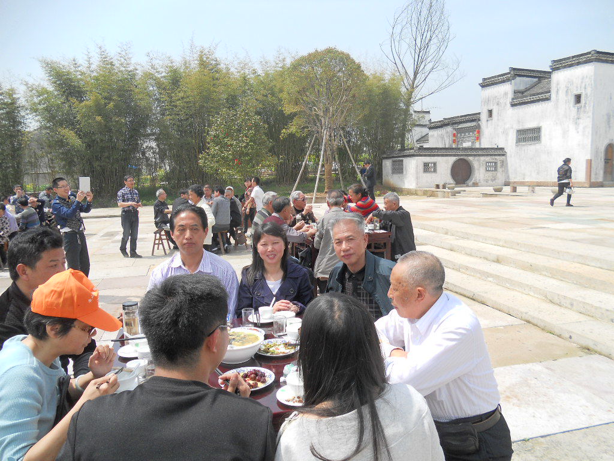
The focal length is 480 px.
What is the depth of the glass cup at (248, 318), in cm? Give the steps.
Opposite edges: (247, 308), (247, 325)
Real span ≈ 9.5 cm
Span in pixels = 325 − 308 = 17 px
Depth = focal length × real span / span in pixels = 480 × 9.5 / 17 = 268.2 cm
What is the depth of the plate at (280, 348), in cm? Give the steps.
Opposite edges: (259, 347), (298, 347)
Real span ≈ 17.3 cm
Span in pixels = 298 − 259 = 39 px
Depth = focal length × real span / span in pixels = 480 × 17.3 / 39 = 212.9 cm
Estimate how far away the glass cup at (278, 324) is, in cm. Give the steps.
Opposite edges: (280, 314), (278, 336)
Real span ≈ 11.2 cm
Span in pixels = √((280 − 278)² + (336 − 314)²) = 22 px
Depth = focal length × real span / span in pixels = 480 × 11.2 / 22 = 244.4 cm
